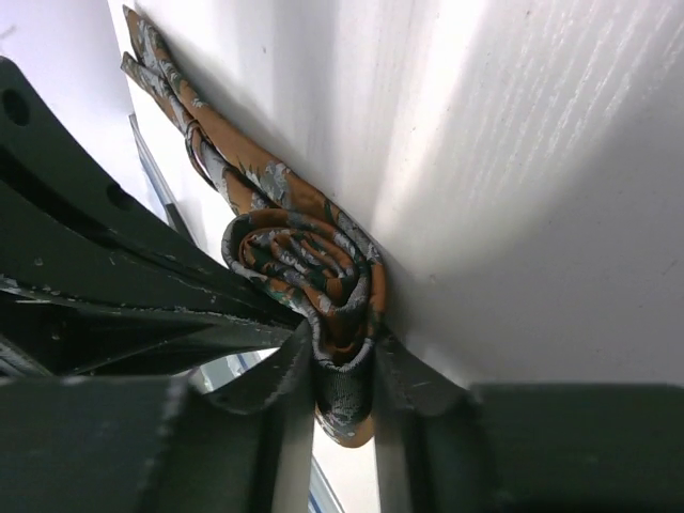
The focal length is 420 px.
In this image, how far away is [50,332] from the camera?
0.120 metres

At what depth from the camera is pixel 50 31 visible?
19.82 inches

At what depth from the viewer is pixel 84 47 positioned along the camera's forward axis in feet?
1.743

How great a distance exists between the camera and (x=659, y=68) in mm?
62

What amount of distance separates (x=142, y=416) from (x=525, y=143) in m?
0.084

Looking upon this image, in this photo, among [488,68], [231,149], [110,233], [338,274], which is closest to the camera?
[488,68]

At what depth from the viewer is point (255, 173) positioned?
0.188 metres

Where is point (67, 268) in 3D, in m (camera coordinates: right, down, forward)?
(-0.069, 0.000, 0.100)

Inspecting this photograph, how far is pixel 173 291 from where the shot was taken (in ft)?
0.410

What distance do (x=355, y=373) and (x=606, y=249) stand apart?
0.071 m

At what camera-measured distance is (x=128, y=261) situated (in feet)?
0.370

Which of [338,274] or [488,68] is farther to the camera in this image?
[338,274]

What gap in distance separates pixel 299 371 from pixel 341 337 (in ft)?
0.124

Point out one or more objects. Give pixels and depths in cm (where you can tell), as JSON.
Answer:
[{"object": "coil", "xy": [311, 268], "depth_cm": 14.6}, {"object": "tie", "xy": [347, 401]}]

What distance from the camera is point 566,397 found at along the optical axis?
3.3 cm

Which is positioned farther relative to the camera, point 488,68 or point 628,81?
point 488,68

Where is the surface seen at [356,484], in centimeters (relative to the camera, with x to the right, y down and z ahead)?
(0.4, 13.5, 26.0)

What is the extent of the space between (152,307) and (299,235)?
55mm
